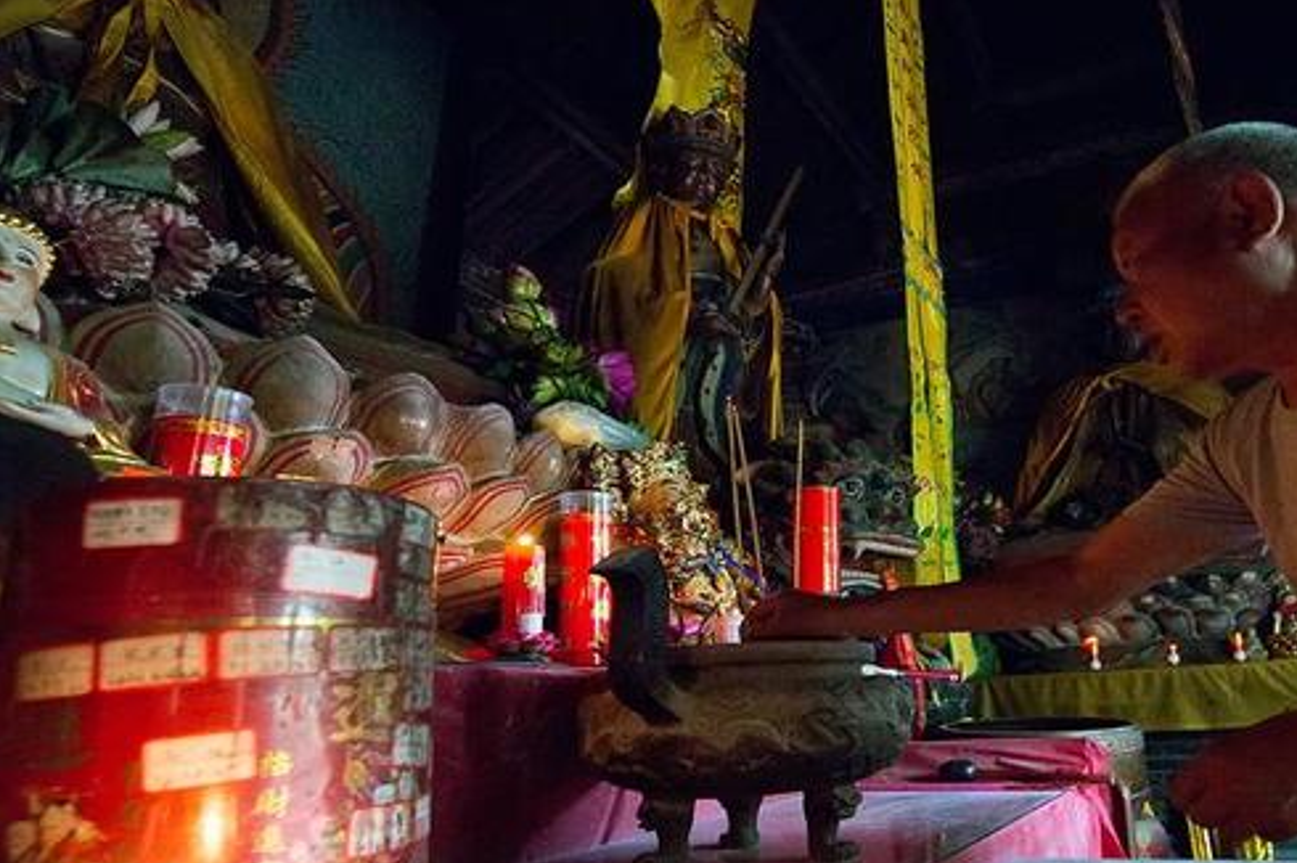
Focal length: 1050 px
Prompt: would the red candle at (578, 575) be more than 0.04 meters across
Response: yep

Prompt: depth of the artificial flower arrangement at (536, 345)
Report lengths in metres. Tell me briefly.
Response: Close to 1.87 meters.

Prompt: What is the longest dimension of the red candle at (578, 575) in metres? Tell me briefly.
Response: Roughly 0.21 meters at its longest.

